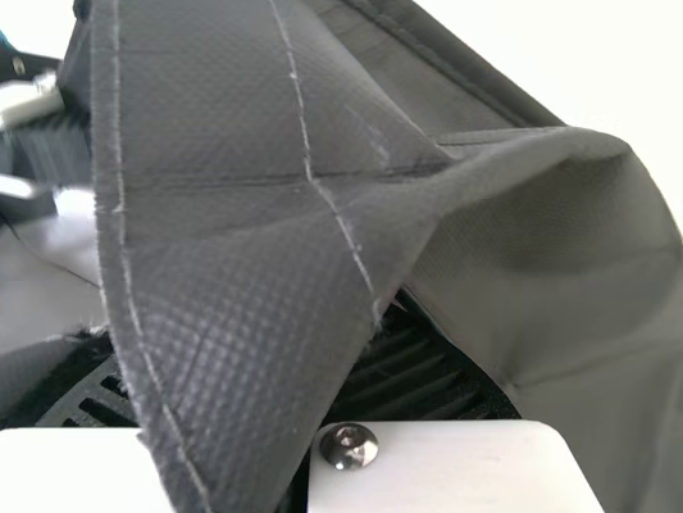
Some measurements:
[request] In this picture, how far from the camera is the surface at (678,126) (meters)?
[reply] Around 0.472 m.
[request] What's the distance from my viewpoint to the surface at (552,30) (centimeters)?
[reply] Around 46.2 cm.
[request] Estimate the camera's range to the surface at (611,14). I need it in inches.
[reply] Around 16.6 in.
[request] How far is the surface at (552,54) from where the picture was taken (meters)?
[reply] Around 0.481 m.
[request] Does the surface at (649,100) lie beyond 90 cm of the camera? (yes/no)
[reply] No.
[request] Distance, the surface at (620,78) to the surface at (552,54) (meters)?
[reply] Around 0.066 m.
